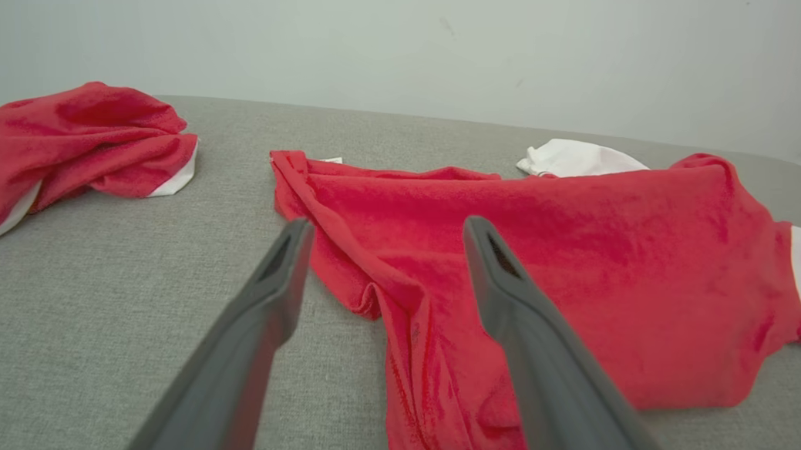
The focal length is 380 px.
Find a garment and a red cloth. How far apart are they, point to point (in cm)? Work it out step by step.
Garment: at (92, 137), depth ≈ 24.1 cm
Red cloth: at (651, 249), depth ≈ 24.9 cm
Offset in the image plane ≈ 37.4 cm
Depth offset = 24.9 - 24.1 = 0.8 cm
Total distance = √(offset in the image plane² + depth offset²) = √(37.4² + 0.8²) = 37.4 cm
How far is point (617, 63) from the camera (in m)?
0.71
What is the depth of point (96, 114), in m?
0.26
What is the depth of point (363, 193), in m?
0.26
